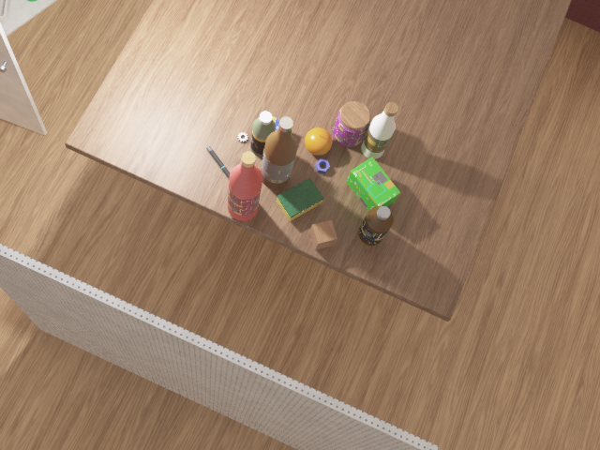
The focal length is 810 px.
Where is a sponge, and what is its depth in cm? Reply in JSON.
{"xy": [299, 199], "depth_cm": 199.6}
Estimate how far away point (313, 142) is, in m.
2.023
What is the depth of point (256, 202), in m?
1.910
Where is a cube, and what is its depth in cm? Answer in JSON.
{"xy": [323, 234], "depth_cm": 195.5}
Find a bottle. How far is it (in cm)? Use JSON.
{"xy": [262, 132], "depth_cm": 193.7}
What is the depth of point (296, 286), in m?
2.688
